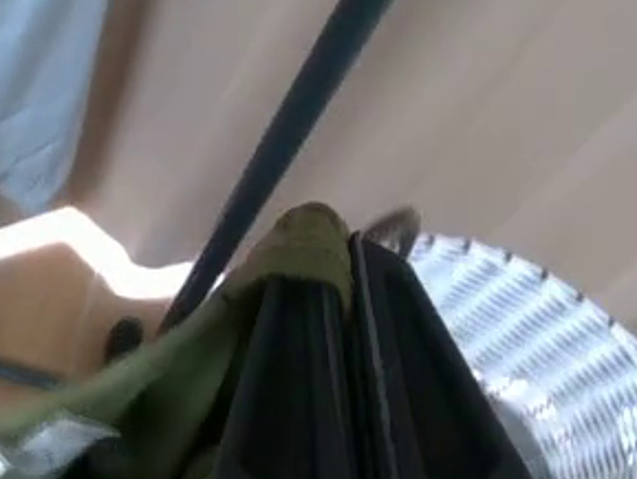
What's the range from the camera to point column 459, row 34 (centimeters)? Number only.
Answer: 74.3
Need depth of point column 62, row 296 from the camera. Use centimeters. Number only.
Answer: 83.5
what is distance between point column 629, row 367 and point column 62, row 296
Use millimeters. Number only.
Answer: 612
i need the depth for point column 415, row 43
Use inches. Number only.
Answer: 29.5
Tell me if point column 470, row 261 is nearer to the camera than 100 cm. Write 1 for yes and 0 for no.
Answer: 1
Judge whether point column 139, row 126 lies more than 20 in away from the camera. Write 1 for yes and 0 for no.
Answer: 1
